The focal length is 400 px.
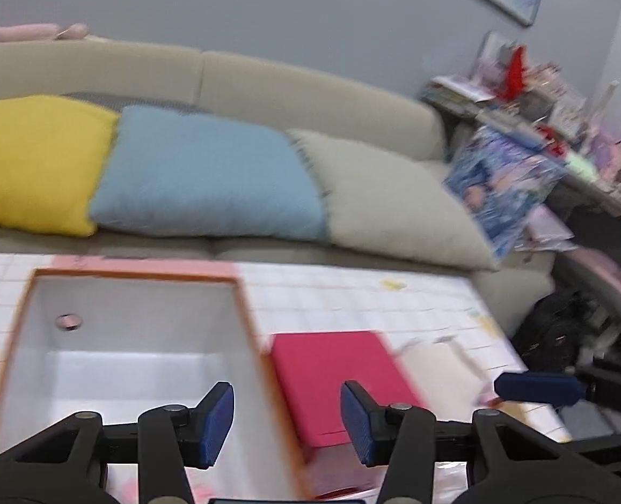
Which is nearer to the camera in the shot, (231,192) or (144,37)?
(231,192)

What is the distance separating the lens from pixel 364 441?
0.10 m

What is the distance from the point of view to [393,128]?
4.716ft

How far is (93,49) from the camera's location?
100.3cm

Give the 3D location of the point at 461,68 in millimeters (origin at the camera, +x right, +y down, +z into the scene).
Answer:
(682, -840, 1588)

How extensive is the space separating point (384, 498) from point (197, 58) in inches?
52.12

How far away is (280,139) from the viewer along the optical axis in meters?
0.89

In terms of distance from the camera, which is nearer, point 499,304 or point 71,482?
point 71,482

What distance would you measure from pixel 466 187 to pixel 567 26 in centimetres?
150.3

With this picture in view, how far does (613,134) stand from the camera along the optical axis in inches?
68.44

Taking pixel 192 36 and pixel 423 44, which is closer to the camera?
pixel 192 36

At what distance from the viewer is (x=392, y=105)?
4.703ft

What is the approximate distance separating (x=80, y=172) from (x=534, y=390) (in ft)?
2.17

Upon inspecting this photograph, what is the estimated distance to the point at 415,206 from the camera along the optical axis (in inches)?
31.98

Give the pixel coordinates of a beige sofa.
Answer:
(189, 77)

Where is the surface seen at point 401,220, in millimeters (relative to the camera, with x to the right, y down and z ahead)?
(175, -62, 757)

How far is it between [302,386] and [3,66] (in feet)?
4.29

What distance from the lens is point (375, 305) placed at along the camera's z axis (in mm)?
636

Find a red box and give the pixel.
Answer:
(334, 383)
